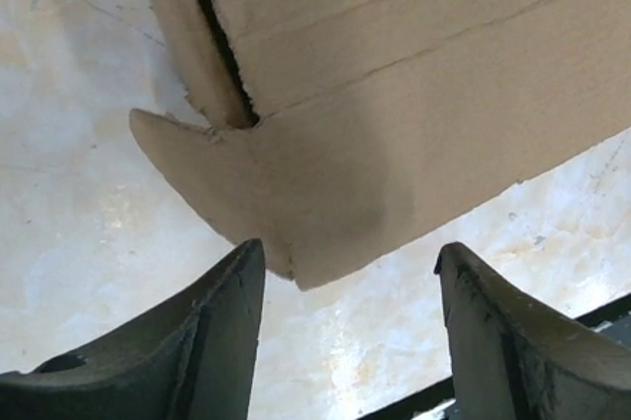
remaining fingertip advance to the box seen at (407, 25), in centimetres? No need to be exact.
4
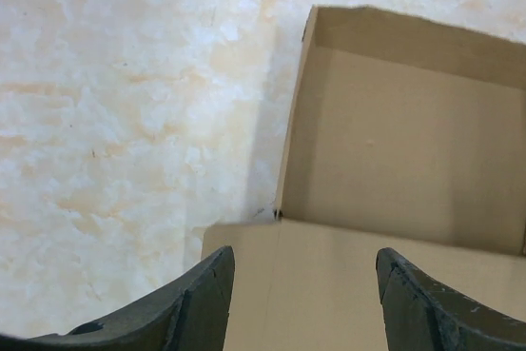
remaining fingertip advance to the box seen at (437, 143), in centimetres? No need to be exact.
22
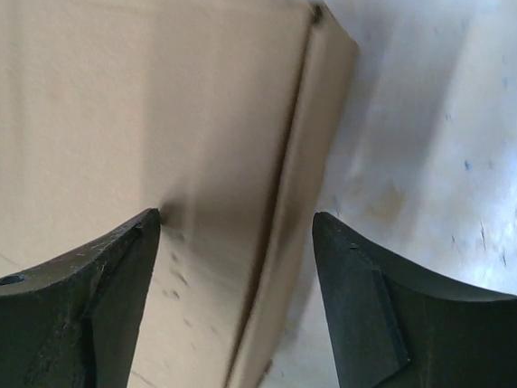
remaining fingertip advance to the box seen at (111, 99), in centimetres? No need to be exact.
4
